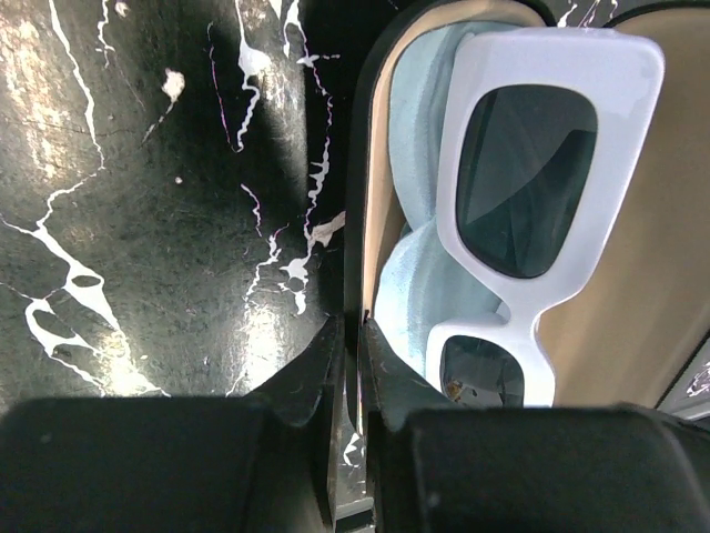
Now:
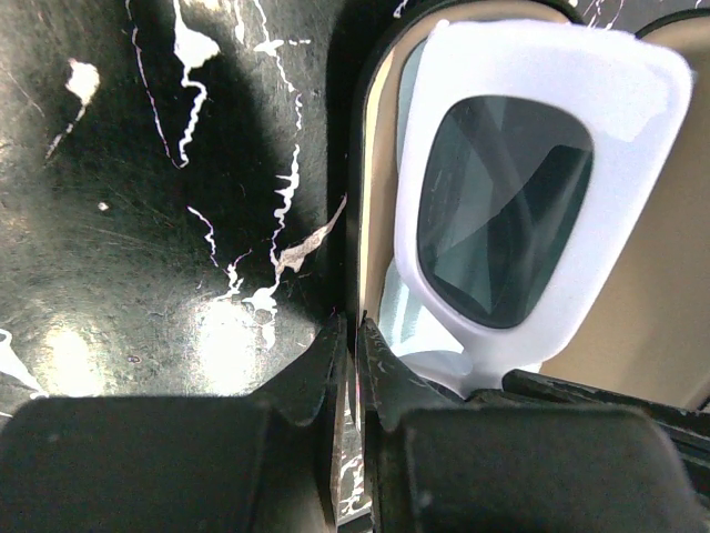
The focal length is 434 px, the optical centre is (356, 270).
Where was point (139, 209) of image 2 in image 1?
[204, 184]
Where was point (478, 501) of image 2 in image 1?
on the gripper
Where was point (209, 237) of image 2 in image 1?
[255, 210]
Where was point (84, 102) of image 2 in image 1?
[173, 100]
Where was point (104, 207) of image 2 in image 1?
[179, 180]
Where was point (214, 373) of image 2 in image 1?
[254, 332]
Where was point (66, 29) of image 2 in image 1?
[165, 48]
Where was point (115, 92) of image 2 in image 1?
[195, 93]
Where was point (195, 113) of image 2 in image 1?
[251, 110]
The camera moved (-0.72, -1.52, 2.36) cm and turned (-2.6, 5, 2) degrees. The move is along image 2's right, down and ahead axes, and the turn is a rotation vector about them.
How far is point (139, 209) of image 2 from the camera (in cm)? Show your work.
Same point in image 1: (204, 184)
Lens distortion: small
Corrected for the turn = (204, 184) rotated by (2.6, -5, -2) degrees = (155, 166)
Disparity in y = 166 − 209 = -43 px
Pixels from centre = 166 − 270 = -104 px
Depth = (focal length × move down − pixels from centre × move ahead) / disparity = (434 × (-1.52) − (-104) × 2.36) / (-43) = (-659.68 − (-245.44)) / (-43) = -414.24 / (-43) = 9.6 cm
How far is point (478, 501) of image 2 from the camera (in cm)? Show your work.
Same point in image 1: it moves with the camera, so can't triangulate
Depth by eye ≈ 3.6 cm
